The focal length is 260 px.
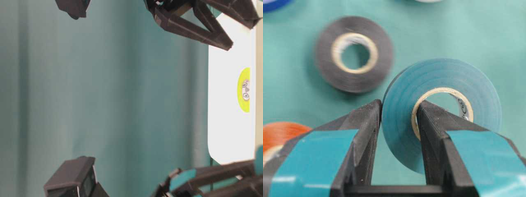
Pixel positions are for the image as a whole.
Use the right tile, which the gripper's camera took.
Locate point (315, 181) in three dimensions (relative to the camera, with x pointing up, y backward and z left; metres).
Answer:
(-0.023, -0.071, 0.020)

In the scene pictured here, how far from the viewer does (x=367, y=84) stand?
232 mm

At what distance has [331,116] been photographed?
0.789ft

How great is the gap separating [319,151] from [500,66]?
0.23m

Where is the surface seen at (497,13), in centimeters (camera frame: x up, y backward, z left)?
(8.9, -27.9, -11.5)

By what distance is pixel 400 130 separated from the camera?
0.14m

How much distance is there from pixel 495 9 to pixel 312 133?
10.05 inches

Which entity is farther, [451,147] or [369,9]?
[369,9]

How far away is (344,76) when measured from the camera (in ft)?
0.76

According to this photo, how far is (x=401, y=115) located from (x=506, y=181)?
0.256 ft

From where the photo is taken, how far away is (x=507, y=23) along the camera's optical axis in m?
0.28

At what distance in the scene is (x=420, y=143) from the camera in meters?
0.14

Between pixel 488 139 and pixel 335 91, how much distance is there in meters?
0.18

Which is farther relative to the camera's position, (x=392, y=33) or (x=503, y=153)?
(x=392, y=33)

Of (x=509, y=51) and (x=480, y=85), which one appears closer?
(x=480, y=85)

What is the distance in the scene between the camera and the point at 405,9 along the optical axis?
268mm

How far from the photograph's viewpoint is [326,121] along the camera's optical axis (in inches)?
9.42

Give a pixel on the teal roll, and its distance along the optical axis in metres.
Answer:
[444, 86], 0.138 metres
